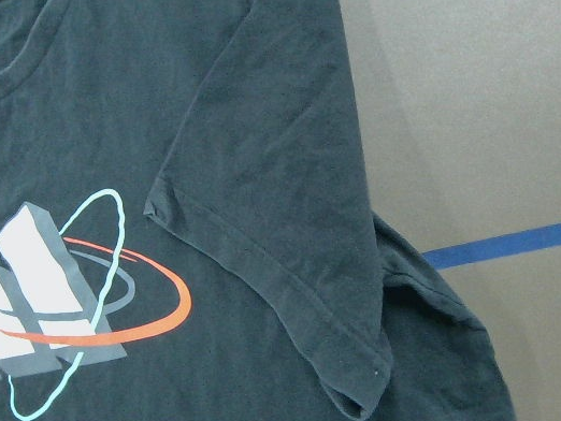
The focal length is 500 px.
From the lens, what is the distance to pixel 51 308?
0.331m

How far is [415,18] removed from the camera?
0.257 m

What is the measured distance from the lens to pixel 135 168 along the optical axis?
0.313 meters

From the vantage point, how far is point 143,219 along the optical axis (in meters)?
0.309

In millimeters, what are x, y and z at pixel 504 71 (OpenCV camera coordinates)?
(109, -68, 239)

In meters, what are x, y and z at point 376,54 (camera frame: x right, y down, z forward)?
(0.051, -0.083, 0.264)

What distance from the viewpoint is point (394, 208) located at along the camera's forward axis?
0.254m

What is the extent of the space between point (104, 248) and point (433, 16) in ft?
0.772

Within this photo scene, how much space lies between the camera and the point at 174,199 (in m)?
0.294

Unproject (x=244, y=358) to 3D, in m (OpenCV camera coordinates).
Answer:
(-0.020, 0.082, 0.275)

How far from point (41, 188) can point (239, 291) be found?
162 mm

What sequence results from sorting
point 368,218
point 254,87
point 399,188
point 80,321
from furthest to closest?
1. point 80,321
2. point 254,87
3. point 399,188
4. point 368,218

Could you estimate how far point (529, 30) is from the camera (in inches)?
9.31

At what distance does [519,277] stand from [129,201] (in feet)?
0.741

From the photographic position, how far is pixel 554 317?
223mm

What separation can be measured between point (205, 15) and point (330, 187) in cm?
13.9

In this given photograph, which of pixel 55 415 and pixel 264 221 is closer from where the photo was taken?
pixel 264 221

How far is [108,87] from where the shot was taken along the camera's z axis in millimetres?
324

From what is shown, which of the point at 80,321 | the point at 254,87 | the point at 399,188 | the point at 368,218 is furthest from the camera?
the point at 80,321

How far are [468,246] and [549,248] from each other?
0.036 m

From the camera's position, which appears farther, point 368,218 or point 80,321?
point 80,321

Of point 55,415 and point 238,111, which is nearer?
point 238,111

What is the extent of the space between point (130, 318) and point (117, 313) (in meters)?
0.010
